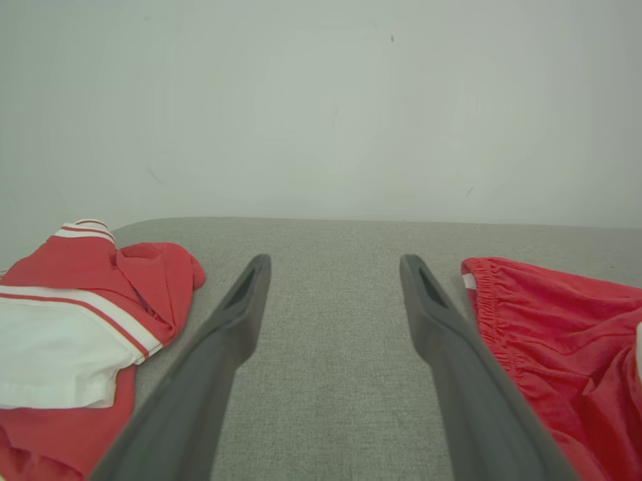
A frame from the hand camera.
Input: From the camera, how far is the surface at (454, 234)?
[1] 78.1cm
[2] 42.7cm
Output: 2
Input: Between the surface at (124, 238) and the surface at (426, 431), which is nearer the lens?
[1] the surface at (426, 431)
[2] the surface at (124, 238)
Output: 1
Input: What's the depth of the surface at (158, 72) in this frame?
[1] 11.0cm
[2] 23.3cm
[3] 49.2cm
Output: 3
Input: Distance between the surface at (370, 295) and the surface at (158, 72) please
[1] 31.9cm
[2] 46.4cm
Output: 2
Input: Estimate how far from the lens the surface at (370, 295) is.
[1] 15.4cm
[2] 30.1cm
[3] 4.1cm
[4] 7.9cm
Output: 2
Input: Give me the depth of the surface at (350, 145).
[1] 54.7cm
[2] 102.8cm
Output: 1
Input: Estimate the true distance between the surface at (350, 145) and the surface at (124, 238).
[1] 36.6cm
[2] 65.4cm
[3] 116.8cm
Output: 1
